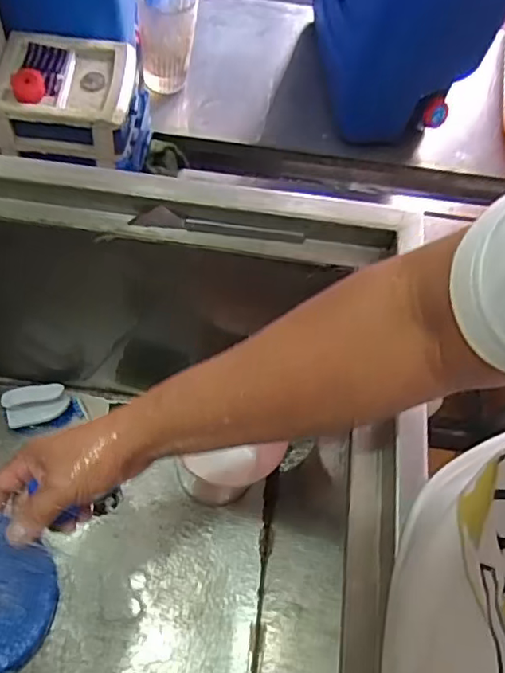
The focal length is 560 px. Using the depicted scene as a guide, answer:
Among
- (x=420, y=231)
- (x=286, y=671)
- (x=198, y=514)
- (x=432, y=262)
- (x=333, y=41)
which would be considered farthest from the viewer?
(x=333, y=41)

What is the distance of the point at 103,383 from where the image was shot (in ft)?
2.82

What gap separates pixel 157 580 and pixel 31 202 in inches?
20.16

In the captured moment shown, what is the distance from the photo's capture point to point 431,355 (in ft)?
1.18

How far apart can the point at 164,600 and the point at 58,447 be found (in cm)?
44.6

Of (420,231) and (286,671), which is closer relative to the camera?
(420,231)

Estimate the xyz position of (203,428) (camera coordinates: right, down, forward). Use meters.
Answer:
(-0.036, 0.068, 0.391)

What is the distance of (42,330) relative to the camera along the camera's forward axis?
0.86 metres

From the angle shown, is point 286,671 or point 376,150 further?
point 376,150

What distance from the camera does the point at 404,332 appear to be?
14.19 inches

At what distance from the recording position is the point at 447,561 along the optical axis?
0.33 metres

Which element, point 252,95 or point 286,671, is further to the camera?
point 252,95

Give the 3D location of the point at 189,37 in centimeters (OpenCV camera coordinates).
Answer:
(-9.8, -40.4, 87.6)

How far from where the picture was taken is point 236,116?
0.96m

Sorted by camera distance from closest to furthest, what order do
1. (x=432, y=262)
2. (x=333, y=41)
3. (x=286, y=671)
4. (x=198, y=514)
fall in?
(x=432, y=262) → (x=286, y=671) → (x=198, y=514) → (x=333, y=41)

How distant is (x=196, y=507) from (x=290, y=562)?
156 mm

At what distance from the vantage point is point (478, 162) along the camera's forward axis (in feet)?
3.14

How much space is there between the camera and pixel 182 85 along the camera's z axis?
939 millimetres

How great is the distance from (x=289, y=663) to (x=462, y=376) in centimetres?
54.7

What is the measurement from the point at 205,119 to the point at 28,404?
20.22 inches

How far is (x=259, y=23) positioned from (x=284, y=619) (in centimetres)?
94.7

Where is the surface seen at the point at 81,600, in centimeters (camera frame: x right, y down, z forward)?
(-23.7, 36.8, 70.5)

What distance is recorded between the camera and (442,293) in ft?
1.16
